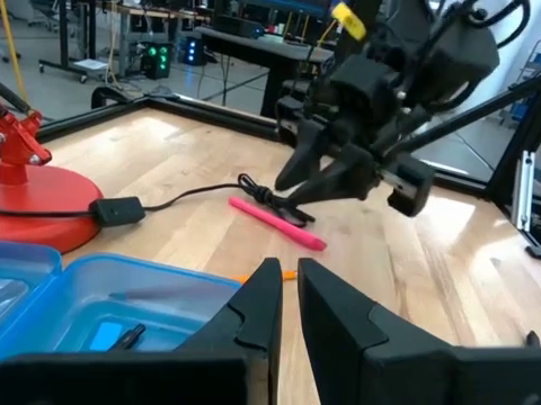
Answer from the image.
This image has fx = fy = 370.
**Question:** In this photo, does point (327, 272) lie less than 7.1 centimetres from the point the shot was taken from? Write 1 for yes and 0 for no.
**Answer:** 0

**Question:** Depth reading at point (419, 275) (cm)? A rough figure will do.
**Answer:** 42

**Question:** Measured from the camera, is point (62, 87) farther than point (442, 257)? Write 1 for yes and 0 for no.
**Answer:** 1

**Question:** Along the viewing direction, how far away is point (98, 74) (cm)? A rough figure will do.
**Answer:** 364

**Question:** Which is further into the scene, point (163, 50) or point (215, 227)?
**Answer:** point (163, 50)

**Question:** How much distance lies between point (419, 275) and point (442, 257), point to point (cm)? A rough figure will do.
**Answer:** 7

